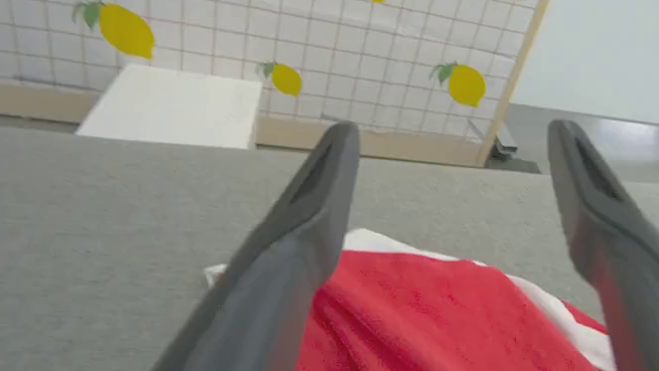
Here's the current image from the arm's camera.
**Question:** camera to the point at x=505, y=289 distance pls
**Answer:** 11.3 inches

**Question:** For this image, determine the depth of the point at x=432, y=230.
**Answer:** 14.2 inches

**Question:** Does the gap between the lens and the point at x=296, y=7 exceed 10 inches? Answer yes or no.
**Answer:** yes

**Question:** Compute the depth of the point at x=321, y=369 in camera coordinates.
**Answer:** 10.3 inches

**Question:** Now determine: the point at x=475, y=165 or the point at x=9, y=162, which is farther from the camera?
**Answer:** the point at x=475, y=165

